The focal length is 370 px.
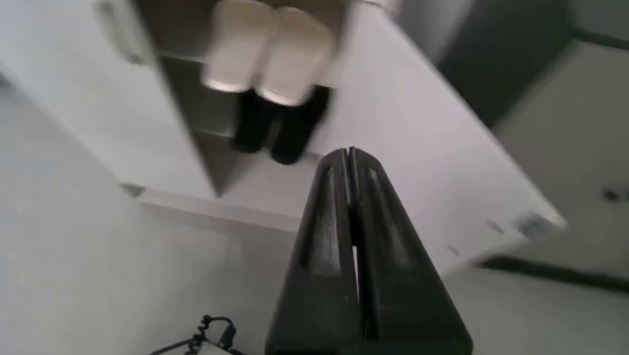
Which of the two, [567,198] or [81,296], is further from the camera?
[81,296]

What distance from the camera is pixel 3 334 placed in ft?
3.137

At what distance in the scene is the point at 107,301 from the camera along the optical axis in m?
0.994

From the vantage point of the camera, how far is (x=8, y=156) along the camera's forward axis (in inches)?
43.90

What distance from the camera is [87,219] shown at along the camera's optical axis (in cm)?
105.8

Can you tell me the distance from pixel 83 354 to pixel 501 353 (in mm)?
1156

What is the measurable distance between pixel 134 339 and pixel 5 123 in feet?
2.546

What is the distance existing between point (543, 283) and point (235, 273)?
951 mm

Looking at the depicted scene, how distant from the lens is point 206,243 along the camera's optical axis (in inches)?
41.75

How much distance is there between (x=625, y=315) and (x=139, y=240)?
4.894 ft

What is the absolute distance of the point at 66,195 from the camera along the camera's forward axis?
1.081 metres

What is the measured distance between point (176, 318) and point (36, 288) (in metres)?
0.379

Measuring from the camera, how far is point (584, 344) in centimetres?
109.0

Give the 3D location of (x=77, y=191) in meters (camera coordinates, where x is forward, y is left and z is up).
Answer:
(1.087, 0.695, -0.041)

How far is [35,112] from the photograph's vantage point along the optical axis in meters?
1.150

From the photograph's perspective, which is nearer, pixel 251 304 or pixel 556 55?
pixel 556 55

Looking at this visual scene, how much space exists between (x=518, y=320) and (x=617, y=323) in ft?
1.045

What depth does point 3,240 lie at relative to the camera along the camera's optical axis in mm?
1025

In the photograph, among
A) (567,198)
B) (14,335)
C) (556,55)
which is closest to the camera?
(556,55)

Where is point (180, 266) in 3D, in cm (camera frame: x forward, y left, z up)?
(103.9, 37.8, -24.8)

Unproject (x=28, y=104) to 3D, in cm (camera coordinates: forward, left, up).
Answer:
(114.8, 88.2, 22.5)

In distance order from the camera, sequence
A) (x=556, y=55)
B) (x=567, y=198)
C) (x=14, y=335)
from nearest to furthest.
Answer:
1. (x=556, y=55)
2. (x=567, y=198)
3. (x=14, y=335)
